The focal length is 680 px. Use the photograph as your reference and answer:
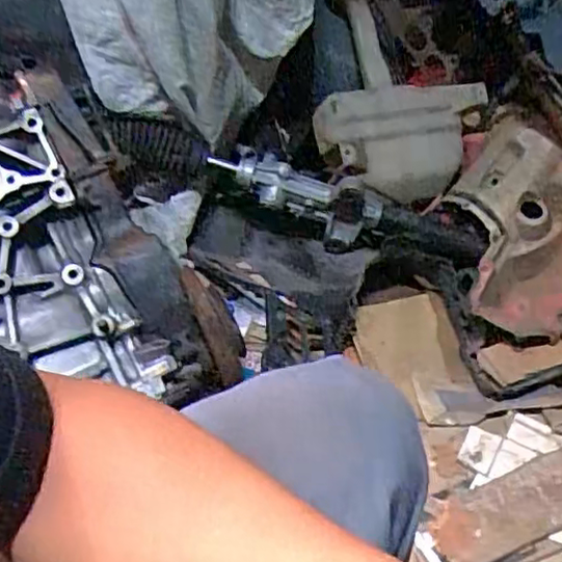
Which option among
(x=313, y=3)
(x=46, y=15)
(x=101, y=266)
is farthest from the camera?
(x=313, y=3)

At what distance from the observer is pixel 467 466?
0.876 m

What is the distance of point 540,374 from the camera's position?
956 mm

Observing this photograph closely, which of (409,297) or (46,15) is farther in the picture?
(409,297)

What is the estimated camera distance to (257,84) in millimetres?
1078

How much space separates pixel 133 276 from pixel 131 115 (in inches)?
11.93

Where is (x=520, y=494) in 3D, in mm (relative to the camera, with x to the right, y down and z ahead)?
(294, 263, 823)

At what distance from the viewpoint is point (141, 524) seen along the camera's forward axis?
267 millimetres

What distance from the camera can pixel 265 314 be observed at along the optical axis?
3.353ft

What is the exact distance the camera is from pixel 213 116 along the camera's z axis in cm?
97.9

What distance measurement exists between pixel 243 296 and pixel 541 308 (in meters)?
0.450

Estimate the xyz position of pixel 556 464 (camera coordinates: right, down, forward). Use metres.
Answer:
(0.350, 0.234, 0.850)

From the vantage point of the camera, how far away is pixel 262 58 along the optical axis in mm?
1032

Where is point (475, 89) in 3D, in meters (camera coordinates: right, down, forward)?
(0.306, -0.301, 1.062)

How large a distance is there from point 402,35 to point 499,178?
319 mm

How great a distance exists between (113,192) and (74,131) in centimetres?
8.3

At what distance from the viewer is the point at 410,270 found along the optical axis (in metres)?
1.051

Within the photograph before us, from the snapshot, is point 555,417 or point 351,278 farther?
point 351,278

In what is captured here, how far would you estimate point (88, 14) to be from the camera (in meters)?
0.875

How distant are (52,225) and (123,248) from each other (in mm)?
76

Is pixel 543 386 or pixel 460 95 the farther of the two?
pixel 460 95

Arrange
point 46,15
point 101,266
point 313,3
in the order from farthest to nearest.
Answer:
point 313,3
point 46,15
point 101,266

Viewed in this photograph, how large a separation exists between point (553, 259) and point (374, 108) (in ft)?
1.154
